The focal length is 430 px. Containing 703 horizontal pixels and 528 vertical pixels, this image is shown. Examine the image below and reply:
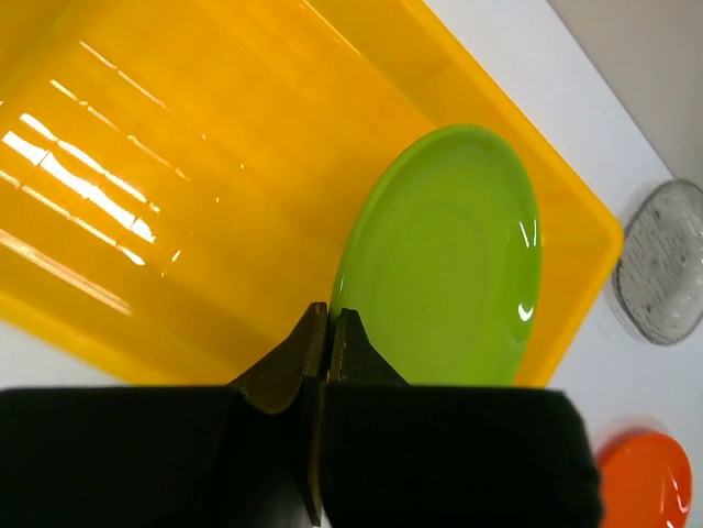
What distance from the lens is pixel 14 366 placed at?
228mm

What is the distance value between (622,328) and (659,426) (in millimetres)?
125

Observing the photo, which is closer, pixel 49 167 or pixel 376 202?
pixel 376 202

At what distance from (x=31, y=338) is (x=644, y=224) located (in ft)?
1.57

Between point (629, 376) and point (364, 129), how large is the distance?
0.35m

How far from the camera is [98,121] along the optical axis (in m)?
0.23

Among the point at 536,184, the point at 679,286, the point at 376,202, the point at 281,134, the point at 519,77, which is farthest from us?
the point at 679,286

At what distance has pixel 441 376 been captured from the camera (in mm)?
193

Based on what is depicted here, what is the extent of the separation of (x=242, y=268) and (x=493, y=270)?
0.15 metres

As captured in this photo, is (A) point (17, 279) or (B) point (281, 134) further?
(B) point (281, 134)

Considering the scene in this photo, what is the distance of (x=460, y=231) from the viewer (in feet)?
0.59

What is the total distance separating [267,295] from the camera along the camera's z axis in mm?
273

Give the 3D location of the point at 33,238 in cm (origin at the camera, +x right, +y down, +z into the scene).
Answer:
(-16.7, -1.6, 22.4)

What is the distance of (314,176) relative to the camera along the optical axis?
0.912ft

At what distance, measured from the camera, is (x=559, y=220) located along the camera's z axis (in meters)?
0.32

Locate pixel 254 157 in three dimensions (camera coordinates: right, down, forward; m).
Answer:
(-0.059, -0.067, 0.263)

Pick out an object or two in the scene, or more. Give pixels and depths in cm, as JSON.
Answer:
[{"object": "lime green plate", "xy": [450, 259], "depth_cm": 18.1}, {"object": "yellow bin", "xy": [166, 165], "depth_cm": 24.5}]

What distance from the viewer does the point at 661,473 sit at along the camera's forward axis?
1.430 ft
